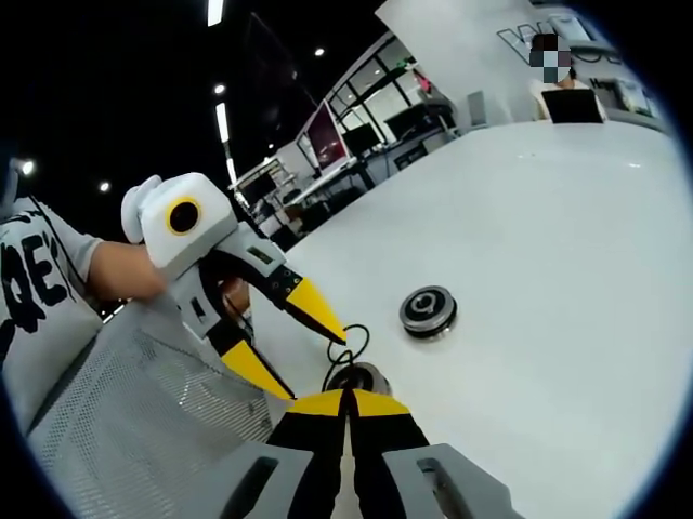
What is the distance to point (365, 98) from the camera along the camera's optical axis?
10.205 ft

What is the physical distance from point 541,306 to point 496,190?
0.769ft

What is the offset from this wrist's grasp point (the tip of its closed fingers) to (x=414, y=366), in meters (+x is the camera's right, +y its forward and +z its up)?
(0.041, 0.019, -0.001)

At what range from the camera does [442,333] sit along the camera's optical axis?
0.491 ft

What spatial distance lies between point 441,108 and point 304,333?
98.48 inches

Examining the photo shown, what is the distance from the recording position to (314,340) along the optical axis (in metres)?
0.229

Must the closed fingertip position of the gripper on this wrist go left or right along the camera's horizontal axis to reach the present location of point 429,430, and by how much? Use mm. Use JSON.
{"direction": "right", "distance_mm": 41}

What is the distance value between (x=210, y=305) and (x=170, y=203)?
0.256 feet

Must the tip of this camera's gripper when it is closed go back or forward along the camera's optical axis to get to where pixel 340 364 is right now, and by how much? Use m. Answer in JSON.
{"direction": "forward", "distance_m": 0.057}

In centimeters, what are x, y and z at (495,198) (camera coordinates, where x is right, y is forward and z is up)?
(20.5, 25.9, 10.9)

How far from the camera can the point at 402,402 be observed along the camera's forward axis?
126mm

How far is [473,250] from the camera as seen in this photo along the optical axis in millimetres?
205

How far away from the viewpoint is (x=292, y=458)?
46mm

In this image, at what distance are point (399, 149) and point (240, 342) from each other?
2.221m

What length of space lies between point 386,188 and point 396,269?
450mm

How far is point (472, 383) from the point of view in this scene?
0.110 m

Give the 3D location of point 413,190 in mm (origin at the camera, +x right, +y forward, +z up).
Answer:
(144, 472, 191)

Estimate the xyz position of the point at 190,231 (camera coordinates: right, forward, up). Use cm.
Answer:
(-11.6, 13.6, 3.2)

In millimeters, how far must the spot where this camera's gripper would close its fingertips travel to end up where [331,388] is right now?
27

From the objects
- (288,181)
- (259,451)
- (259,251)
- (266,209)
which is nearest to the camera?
(259,451)

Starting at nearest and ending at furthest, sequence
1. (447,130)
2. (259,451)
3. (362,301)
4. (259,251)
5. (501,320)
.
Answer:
(259,451), (501,320), (259,251), (362,301), (447,130)

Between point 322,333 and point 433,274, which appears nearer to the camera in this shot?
point 322,333

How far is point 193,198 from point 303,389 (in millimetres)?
177

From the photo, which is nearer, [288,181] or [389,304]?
[389,304]

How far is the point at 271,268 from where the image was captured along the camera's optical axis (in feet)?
0.513

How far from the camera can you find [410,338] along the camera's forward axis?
0.166 metres

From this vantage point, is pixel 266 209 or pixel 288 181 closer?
pixel 266 209
